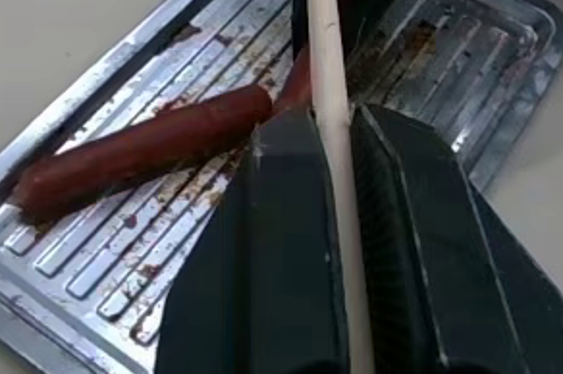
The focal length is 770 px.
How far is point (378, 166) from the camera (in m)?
0.079
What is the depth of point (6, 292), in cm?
21.8
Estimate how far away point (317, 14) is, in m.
0.124
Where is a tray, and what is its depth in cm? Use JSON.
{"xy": [467, 51], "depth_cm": 28.2}
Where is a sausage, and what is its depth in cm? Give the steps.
Location: (151, 147)
Endpoints: (14, 202), (270, 100)
Apparent size = √((270 − 14)² + (202 − 100)²) = 276 px
Actual size ≈ 8.7 cm
Distance = focal length × actual size / apparent size = 770 × 8.7 / 276 = 24.3 cm
